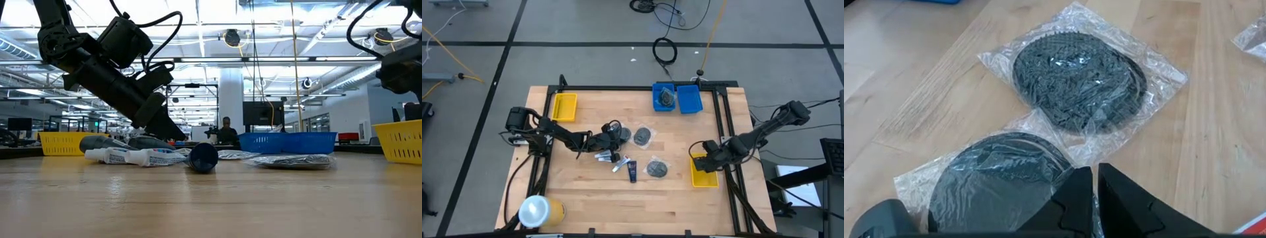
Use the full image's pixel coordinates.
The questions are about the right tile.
closer to camera (the bagged grey disc at pixel (995,181) vs the spot at pixel (1047,10))	The bagged grey disc at pixel (995,181).
spatial distance the bagged grey disc at pixel (995,181) to the spot at pixel (1065,105)	6.4 cm.
the spot at pixel (1040,205) vs the spot at pixel (942,76) nearer camera	The spot at pixel (1040,205).
camera range to the spot at pixel (1065,105)	17.5 cm.
the spot at pixel (1071,227) camera distance	6.0 cm.
extra camera distance the spot at pixel (1182,54) compared to the spot at pixel (1249,179)	5.9 cm.
measured distance the spot at pixel (1071,227) to the spot at pixel (1040,205)	7.5 cm.
